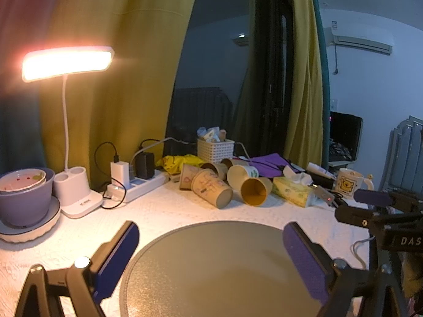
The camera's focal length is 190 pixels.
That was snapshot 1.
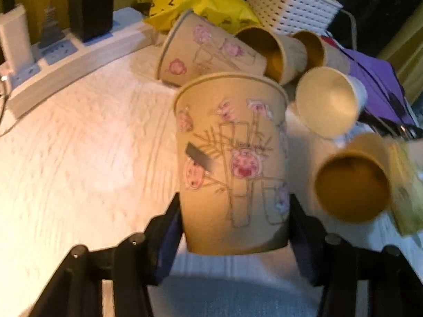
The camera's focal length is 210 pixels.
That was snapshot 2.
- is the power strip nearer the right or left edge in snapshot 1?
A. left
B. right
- A
